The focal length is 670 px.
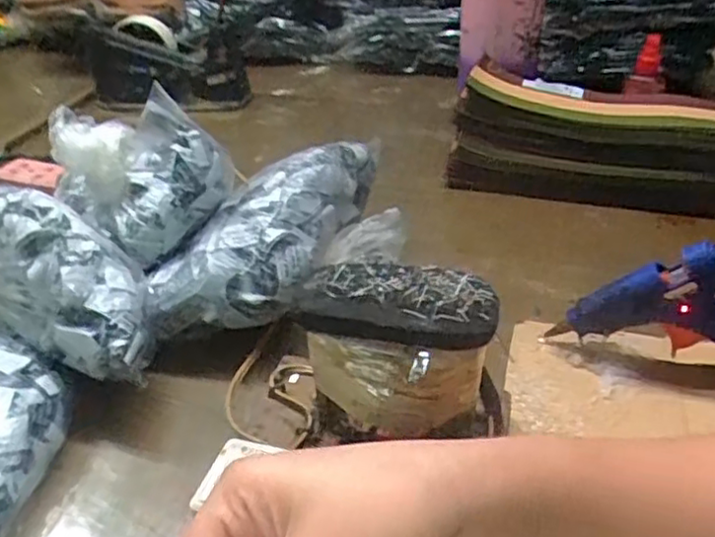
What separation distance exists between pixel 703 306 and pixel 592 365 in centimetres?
8.2

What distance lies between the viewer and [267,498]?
0.744 ft

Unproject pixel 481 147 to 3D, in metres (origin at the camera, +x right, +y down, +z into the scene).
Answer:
(0.125, -0.121, 0.667)

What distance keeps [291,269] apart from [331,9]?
66.5cm

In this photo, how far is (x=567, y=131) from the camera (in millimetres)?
635

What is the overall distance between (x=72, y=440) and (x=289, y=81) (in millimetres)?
816

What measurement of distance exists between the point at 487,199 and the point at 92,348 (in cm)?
41.5

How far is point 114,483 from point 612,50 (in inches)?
29.88

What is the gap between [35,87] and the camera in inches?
46.18

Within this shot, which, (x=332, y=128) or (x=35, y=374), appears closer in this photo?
(x=35, y=374)

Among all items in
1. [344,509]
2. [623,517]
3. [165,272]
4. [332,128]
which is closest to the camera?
[344,509]

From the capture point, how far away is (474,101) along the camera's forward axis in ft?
2.168

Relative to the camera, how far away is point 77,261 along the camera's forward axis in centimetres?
42.6

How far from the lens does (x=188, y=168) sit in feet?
1.587

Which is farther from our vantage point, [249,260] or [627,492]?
[249,260]

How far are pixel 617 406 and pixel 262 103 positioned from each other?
0.795 metres

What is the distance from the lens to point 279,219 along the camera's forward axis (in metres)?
0.471

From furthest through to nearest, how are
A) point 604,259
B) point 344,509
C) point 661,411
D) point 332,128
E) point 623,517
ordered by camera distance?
point 332,128 > point 604,259 > point 661,411 > point 623,517 > point 344,509

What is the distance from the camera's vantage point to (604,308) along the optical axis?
1.443 ft

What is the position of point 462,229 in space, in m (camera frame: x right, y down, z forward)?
(0.106, -0.040, 0.676)

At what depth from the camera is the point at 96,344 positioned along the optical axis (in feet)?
1.360

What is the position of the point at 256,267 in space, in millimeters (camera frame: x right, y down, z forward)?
(-68, -1, 457)

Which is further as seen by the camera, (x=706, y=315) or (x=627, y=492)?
(x=706, y=315)
